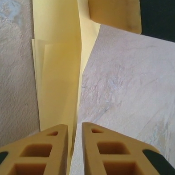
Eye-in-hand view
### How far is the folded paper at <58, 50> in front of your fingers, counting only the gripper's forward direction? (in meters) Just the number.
0.034

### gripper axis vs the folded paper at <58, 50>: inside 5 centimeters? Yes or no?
Yes

